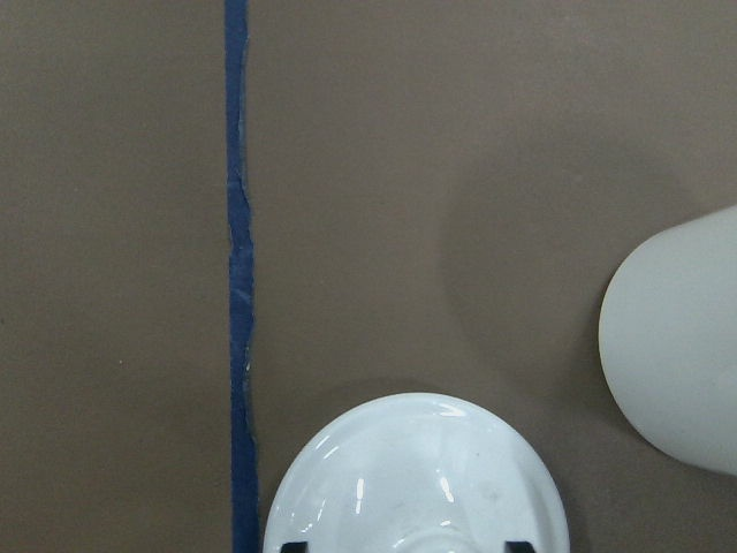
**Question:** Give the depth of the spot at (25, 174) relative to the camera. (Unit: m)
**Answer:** Approximately 0.203 m.

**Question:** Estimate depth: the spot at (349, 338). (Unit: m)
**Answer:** About 0.207 m from the camera.

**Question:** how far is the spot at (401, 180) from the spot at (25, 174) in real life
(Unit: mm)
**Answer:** roughly 145 mm

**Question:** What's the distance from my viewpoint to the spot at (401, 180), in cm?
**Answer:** I'd say 21.8 cm.

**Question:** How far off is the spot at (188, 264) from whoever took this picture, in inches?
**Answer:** It's roughly 8.1 in from the lens.

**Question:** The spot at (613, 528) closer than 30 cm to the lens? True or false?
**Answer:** True.

